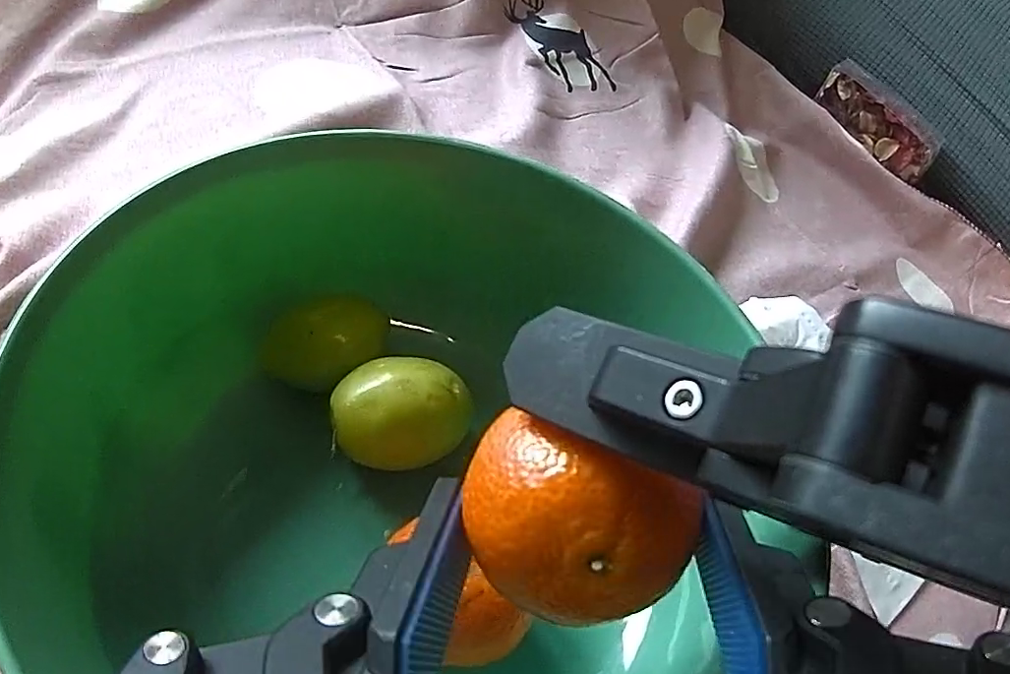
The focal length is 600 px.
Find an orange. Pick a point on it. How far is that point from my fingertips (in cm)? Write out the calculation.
Where the fingertips would meet: at (590, 502), depth ~ 13.1 cm
Orange: at (580, 533), depth ~ 9.1 cm
Forward = object depth - fingertip depth = 9.1 - 13.1 = -4.0 cm
Right of the fingertips ~ -0.1 cm
Down from the fingertips ~ -0.5 cm
Distance = sqrt(forward**2 + right**2 + down**2) = sqrt((-4.0)**2 + (-0.1)**2 + (-0.5)**2) = 4.0 cm
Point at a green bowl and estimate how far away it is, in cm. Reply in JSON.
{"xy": [144, 484], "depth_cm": 13.9}
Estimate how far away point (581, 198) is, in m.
0.187
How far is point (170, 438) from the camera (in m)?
0.153
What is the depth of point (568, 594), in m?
0.094
